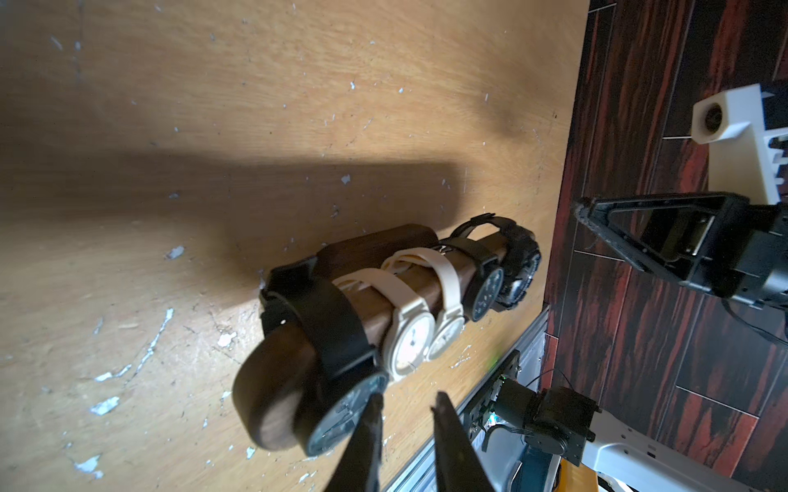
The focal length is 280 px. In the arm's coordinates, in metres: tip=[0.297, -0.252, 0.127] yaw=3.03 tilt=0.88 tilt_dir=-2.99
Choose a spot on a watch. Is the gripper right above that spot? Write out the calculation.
Watch: at (340, 327)
Spot straight below the gripper: (369, 381)
Offset right in the picture ≈ -0.004 m
Offset up in the picture ≈ 0.019 m
Picture right, in the arm's axes = (cos(yaw), sin(yaw)) = (cos(3.03), sin(3.03)) = (-0.994, 0.111)
Picture up, in the arm's axes = (-sin(yaw), cos(yaw)) = (-0.111, -0.994)
Move = offset right × picture right + offset up × picture up = -0.004 × (-0.994, 0.111) + 0.019 × (-0.111, -0.994) = (0.002, -0.019) m
Goal = tip + move = (0.297, -0.252) + (0.002, -0.019) = (0.299, -0.271) m
Distance to move = √(0.002² + (-0.019)²) = 0.019 m
Lined up (within 0.02 m)? 0.019 < 0.02, so yes
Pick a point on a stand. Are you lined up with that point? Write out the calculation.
Stand: at (273, 405)
Spot straight below the gripper: (369, 381)
Offset right in the picture ≈ -0.031 m
Offset up in the picture ≈ 0.004 m
Picture right, in the arm's axes = (cos(yaw), sin(yaw)) = (cos(3.03), sin(3.03)) = (-0.994, 0.111)
Picture up, in the arm's axes = (-sin(yaw), cos(yaw)) = (-0.111, -0.994)
Move = offset right × picture right + offset up × picture up = -0.031 × (-0.994, 0.111) + 0.004 × (-0.111, -0.994) = (0.030, -0.007) m
Goal = tip + move = (0.297, -0.252) + (0.030, -0.007) = (0.327, -0.259) m
Distance to move = √(0.030² + (-0.007)²) = 0.031 m
Lined up (within 0.02 m)? 0.031 ≥ 0.02, so no
